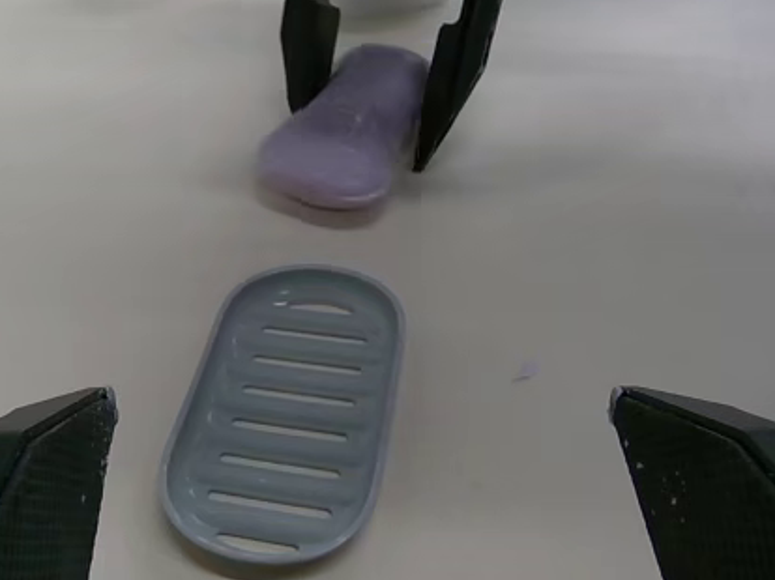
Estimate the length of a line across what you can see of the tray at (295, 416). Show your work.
Actual size ≈ 5.7 cm
Endpoints: (190, 390), (388, 439)
Apparent size = √((388 − 190)² + (439 − 390)²) = 204 px
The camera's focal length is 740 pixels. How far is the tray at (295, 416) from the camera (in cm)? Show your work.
Distance = focal length × actual size / apparent size = 740 × 5.7 / 204 = 20.7 cm
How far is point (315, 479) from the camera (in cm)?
18.8
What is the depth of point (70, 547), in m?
0.09
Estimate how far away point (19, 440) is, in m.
0.07
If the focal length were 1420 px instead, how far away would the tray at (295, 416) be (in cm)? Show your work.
Distance = focal length × actual size / apparent size = 1420 × 5.7 / 204 = 39.7 cm
